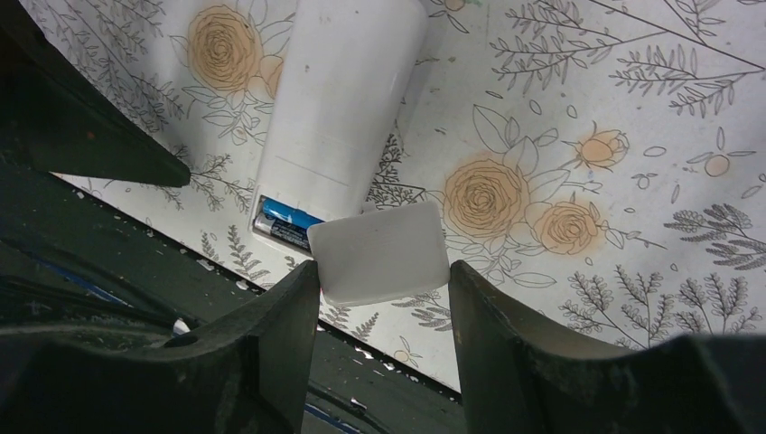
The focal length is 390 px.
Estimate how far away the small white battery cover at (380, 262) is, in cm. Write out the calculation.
Actual size ≈ 3.4 cm
Edge pixels: (370, 210), (388, 300)
Apparent size = √((388 - 370)² + (300 - 210)²) = 92 px
Depth = focal length × actual size / apparent size = 390 × 3.4 / 92 = 14.4 cm
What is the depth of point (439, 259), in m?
0.143
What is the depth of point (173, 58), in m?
0.196
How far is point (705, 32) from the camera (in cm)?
15.1
